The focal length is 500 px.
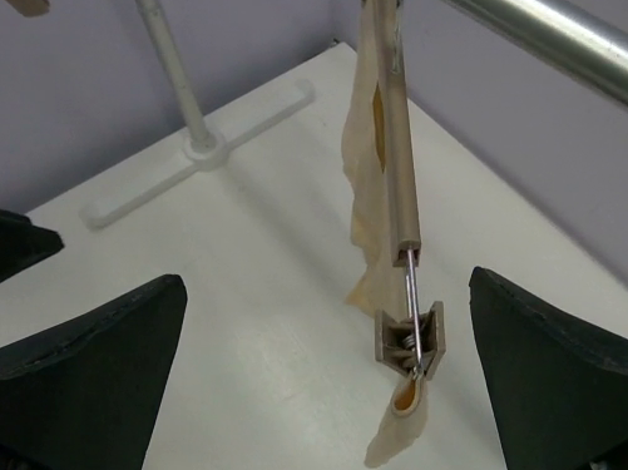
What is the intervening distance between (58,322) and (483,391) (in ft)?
1.660

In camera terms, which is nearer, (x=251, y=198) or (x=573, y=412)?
(x=573, y=412)

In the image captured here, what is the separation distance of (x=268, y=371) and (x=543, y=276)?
0.344 meters

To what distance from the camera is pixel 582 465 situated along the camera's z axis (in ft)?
0.259

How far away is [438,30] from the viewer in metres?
0.610

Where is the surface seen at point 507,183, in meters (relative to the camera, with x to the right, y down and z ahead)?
(0.262, -0.070, 0.655)

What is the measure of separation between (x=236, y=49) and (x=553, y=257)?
0.532 m

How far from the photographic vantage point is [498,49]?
0.542m

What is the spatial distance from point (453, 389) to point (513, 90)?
0.346m

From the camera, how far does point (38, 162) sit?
68.9 cm

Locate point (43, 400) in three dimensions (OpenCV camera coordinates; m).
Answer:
(-0.044, 0.027, 0.084)

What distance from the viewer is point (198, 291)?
0.623m

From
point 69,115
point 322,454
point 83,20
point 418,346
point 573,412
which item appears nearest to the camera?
point 573,412

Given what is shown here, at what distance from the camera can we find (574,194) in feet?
1.859

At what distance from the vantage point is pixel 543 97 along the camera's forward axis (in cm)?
52.5

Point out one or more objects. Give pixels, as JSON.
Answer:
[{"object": "underwear", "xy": [397, 430]}, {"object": "hanger bar", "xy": [397, 166]}]

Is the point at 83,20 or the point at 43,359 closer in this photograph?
the point at 43,359

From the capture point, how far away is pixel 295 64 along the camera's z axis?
2.703ft
